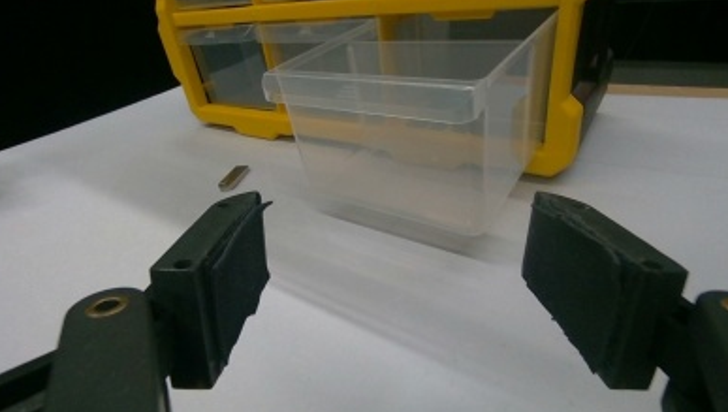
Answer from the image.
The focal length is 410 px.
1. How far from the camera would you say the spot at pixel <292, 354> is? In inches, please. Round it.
about 7 inches
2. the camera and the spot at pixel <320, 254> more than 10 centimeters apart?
yes
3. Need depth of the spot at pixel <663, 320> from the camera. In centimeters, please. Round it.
about 7 centimeters
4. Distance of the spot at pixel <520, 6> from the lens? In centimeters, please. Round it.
about 23 centimeters
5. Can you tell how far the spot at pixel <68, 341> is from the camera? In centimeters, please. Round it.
about 6 centimeters
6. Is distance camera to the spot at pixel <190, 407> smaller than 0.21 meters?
yes
